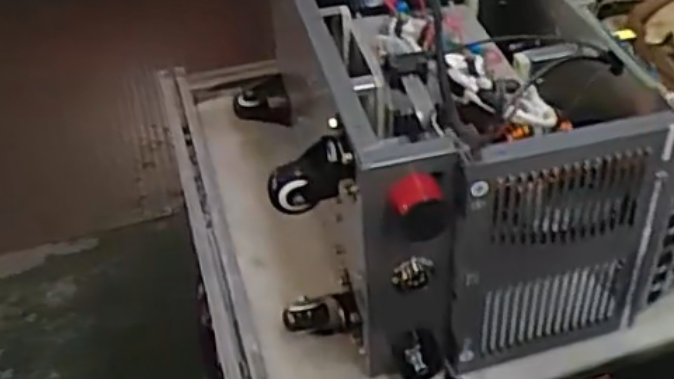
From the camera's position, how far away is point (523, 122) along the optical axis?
77.1cm

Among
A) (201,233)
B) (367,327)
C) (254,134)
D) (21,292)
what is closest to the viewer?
(367,327)

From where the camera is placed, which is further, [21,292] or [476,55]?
[21,292]

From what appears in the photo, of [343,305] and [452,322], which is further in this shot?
[343,305]

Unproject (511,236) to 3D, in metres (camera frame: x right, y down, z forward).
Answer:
(0.165, 0.044, 0.758)

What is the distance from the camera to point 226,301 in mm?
947

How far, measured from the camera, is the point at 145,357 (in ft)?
6.322

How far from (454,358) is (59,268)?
1.547 meters

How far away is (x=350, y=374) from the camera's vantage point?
33.80 inches

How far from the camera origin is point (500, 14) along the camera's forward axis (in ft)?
3.240

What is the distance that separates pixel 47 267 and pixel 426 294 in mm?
1590

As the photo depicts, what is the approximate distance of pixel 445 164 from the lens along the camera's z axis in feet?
2.217

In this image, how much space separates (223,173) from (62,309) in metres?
1.064

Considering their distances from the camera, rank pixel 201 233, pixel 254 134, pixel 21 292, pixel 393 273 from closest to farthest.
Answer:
pixel 393 273 < pixel 201 233 < pixel 254 134 < pixel 21 292

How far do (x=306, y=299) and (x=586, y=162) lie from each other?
0.346 m

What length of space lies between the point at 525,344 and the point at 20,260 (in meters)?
1.641

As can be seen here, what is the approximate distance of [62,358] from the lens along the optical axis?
190.5 centimetres

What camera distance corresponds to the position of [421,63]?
824mm

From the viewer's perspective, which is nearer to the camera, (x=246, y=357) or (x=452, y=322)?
(x=452, y=322)

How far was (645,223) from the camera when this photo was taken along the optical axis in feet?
2.500

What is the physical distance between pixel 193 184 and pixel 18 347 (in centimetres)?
99.3

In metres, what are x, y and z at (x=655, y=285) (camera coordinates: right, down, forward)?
(0.351, 0.107, 0.871)

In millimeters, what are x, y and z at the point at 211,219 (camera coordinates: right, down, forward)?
(-153, 36, 1055)
